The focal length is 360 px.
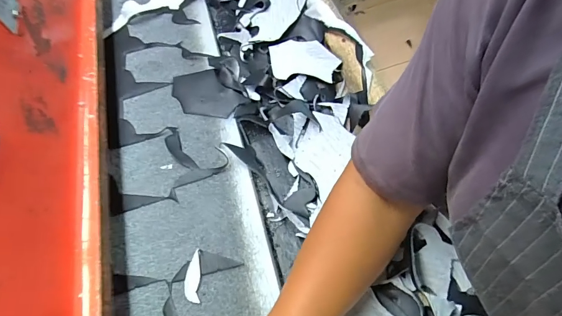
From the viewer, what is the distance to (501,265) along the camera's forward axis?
23.7cm

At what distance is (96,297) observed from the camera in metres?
0.379

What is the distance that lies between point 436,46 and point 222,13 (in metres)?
0.577

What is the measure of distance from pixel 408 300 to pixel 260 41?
484 mm

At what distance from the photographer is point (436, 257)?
40.2 centimetres

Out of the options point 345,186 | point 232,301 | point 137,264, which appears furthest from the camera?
point 137,264

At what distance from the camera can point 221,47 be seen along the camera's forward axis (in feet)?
2.237

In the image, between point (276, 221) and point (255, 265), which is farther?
point (276, 221)

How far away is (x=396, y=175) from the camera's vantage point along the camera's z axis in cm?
32.1

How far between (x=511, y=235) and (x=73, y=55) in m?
0.605

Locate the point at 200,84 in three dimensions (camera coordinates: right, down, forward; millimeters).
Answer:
(-138, -125, 609)

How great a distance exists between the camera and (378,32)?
1924 millimetres

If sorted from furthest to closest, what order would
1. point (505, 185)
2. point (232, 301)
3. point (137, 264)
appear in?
1. point (137, 264)
2. point (232, 301)
3. point (505, 185)

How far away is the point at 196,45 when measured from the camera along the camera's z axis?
65.9cm

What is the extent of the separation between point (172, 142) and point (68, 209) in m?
0.175

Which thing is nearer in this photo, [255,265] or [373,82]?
[255,265]

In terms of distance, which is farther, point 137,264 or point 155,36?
point 155,36

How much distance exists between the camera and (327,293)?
34.2 cm

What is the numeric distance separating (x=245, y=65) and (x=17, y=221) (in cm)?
43.7

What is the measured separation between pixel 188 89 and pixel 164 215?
22.9 cm

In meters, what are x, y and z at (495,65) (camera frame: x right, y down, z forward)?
(0.126, -0.054, 0.208)

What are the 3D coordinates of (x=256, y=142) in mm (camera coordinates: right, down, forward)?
(-39, -24, 571)

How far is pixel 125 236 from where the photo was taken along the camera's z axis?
48.4 centimetres
